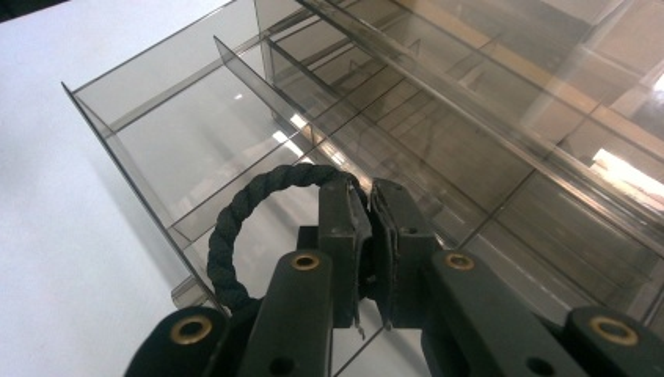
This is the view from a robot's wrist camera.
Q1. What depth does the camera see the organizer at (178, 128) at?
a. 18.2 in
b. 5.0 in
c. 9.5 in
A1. c

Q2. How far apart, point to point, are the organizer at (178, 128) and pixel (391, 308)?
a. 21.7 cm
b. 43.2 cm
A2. a

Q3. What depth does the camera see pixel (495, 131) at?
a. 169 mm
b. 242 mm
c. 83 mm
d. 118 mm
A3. b

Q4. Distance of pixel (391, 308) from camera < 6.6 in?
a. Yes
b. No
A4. a

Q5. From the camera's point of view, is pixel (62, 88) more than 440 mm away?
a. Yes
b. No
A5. b

